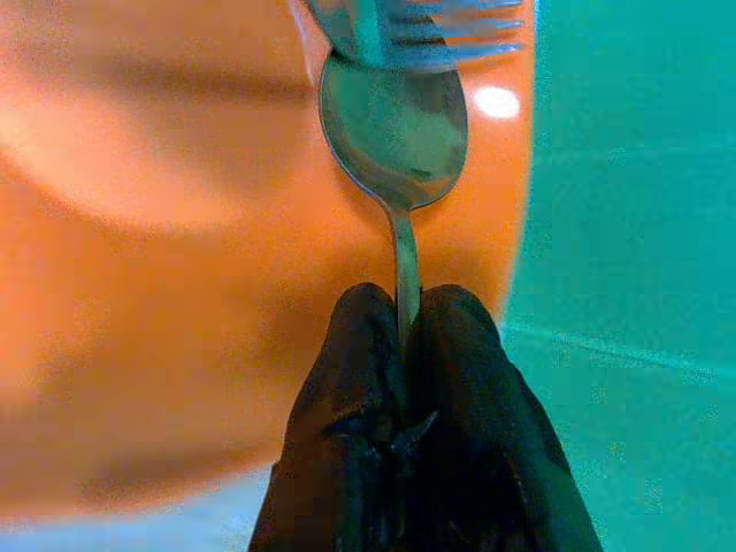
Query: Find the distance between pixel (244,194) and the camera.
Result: Around 4.6 inches.
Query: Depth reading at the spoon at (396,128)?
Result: 4.7 inches or so.
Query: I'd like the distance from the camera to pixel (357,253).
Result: The camera is 4.7 inches from pixel (357,253).
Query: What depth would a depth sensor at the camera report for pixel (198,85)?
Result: Somewhere near 4.4 inches.
